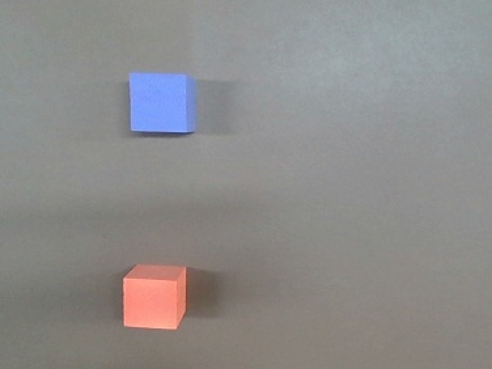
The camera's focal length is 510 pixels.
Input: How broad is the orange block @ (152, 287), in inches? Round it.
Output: Around 3 inches across.
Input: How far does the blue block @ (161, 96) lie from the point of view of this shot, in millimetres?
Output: The blue block @ (161, 96) sits about 530 millimetres away.
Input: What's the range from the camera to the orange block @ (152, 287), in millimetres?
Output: That's 583 millimetres.
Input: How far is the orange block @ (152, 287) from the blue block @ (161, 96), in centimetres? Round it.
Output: Roughly 21 centimetres.
